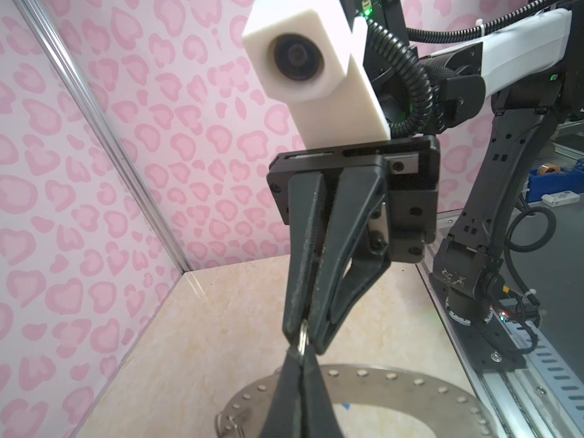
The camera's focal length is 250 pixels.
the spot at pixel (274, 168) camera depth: 16 cm
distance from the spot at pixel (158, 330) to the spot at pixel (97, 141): 50 cm
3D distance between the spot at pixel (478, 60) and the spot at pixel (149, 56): 69 cm
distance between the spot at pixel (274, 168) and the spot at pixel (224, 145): 58 cm
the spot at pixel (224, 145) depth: 69 cm
